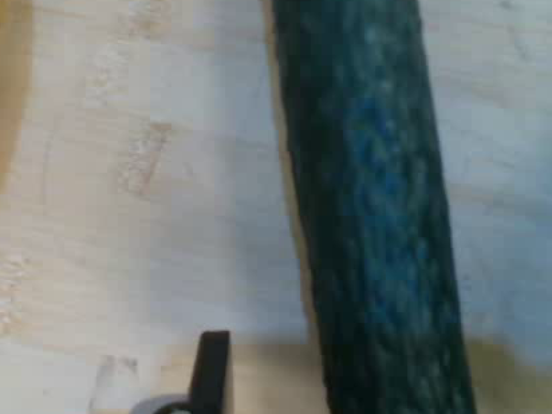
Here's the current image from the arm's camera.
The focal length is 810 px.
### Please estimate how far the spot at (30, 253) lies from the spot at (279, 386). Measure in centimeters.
Approximately 8.0 centimeters.

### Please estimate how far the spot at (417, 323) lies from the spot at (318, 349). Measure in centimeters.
Approximately 3.9 centimeters.

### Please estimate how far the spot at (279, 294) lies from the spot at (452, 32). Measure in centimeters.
Approximately 8.8 centimeters.

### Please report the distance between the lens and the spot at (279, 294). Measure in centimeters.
The camera is 21.6 centimeters from the spot at (279, 294).

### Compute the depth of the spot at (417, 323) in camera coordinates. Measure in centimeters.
I'd say 17.9 centimeters.

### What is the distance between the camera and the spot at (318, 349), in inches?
Its depth is about 8.3 inches.

